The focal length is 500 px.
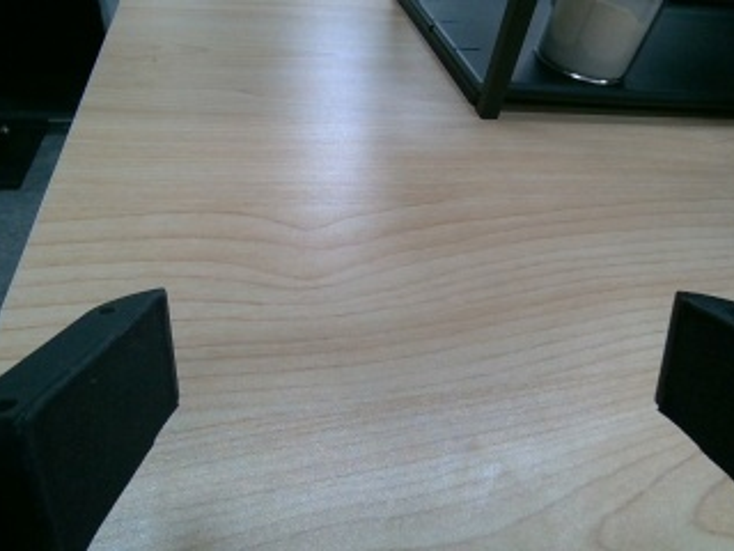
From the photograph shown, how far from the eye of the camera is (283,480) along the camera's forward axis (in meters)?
0.120

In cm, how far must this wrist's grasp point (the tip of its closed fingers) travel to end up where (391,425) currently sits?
3.8

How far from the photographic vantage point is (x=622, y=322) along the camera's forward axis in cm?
17.0

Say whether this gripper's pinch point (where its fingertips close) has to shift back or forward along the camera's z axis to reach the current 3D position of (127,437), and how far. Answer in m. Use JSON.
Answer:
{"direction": "back", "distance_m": 0.039}

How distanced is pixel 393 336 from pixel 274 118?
136 millimetres

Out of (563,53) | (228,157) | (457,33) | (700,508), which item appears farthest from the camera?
(457,33)

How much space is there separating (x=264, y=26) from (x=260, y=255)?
0.695 feet

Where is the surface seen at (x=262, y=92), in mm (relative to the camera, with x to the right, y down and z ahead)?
(-53, -93, 253)

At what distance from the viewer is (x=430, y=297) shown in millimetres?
168

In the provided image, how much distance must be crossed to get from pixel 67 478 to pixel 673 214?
0.243 metres

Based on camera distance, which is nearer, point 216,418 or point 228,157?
point 216,418

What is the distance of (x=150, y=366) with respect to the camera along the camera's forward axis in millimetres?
80

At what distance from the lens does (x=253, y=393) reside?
0.135m

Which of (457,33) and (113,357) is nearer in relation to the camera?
(113,357)

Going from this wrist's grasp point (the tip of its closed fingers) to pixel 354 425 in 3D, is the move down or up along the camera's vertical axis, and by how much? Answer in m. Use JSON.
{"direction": "down", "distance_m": 0.032}

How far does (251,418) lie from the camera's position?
5.11 inches

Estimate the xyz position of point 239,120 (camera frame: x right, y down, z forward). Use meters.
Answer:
(-0.060, -0.073, 0.233)

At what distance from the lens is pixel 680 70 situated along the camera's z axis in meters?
0.320

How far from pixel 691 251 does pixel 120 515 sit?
0.723ft

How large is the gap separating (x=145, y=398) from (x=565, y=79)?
0.946ft

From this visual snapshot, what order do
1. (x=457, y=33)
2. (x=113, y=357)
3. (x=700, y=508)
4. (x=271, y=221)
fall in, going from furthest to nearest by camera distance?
(x=457, y=33)
(x=271, y=221)
(x=700, y=508)
(x=113, y=357)

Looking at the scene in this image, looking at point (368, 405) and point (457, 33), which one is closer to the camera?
point (368, 405)

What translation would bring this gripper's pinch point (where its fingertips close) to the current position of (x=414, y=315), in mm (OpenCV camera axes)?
(5, 5, 48)

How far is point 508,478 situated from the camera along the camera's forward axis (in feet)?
0.415

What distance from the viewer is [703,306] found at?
0.269ft

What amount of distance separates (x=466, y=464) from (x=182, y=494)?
0.229 feet

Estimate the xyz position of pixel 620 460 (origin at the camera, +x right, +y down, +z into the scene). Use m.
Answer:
(0.069, 0.050, 0.134)
